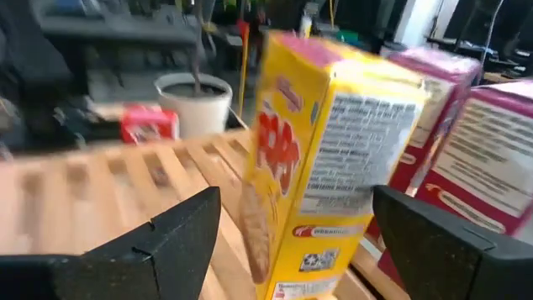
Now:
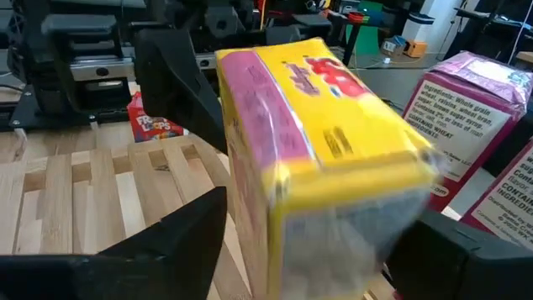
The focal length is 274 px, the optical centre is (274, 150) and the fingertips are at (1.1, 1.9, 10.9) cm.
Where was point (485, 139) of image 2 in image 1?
[438, 106]
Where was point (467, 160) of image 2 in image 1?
[427, 127]
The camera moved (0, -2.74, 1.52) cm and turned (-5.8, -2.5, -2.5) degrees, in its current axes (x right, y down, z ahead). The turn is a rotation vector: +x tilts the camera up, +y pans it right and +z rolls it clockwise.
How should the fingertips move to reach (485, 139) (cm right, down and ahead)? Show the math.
In image 1: (438, 106)
Lens distortion: small
Corrected for the turn = (438, 106) rotated by (5.8, 2.5, 2.5) degrees = (461, 83)
Shift in y = 83 − 139 = -56 px
Pixels from centre = 83 − 150 = -67 px
Depth = (focal length × move down − pixels from centre × move ahead) ÷ shift = (274 × (-2.74) − (-67) × 1.52) ÷ (-56) = (-750.76 − (-101.84)) ÷ (-56) = -648.92 ÷ (-56) = 11.6 cm
Right of the camera = (x − centre x) × depth ÷ focal length = (485 − 274) × 11.6 ÷ 274 = 8.9 cm
Down from the camera = (y − centre y) × depth ÷ focal length = (139 − 150) × 11.6 ÷ 274 = -0.5 cm
From the fingertips = (right, down, depth) − fingertips = (8.9, -0.5, 11.6) − (1.1, 1.9, 10.9) = (7.8, -2.4, 0.7) cm
Is that point where the fingertips would close? no
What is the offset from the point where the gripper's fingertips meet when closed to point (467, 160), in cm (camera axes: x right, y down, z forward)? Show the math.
In image 1: (427, 127)
Lens distortion: small
Corrected for the turn = (427, 127) rotated by (5.8, 2.5, 2.5) degrees = (447, 105)
Shift in y = 105 − 160 = -55 px
Pixels from centre = 105 − 150 = -45 px
Depth = (focal length × move down − pixels from centre × move ahead) ÷ shift = (274 × (-2.74) − (-45) × 1.52) ÷ (-55) = (-750.76 − (-68.4)) ÷ (-55) = -682.36 ÷ (-55) = 12.4 cm
Right of the camera = (x − centre x) × depth ÷ focal length = (467 − 274) × 12.4 ÷ 274 = 8.7 cm
Down from the camera = (y − centre y) × depth ÷ focal length = (160 − 150) × 12.4 ÷ 274 = 0.5 cm
From the fingertips = (right, down, depth) − fingertips = (8.7, 0.5, 12.4) − (1.1, 1.9, 10.9) = (7.6, -1.4, 1.5) cm
Is that point where the fingertips would close? no
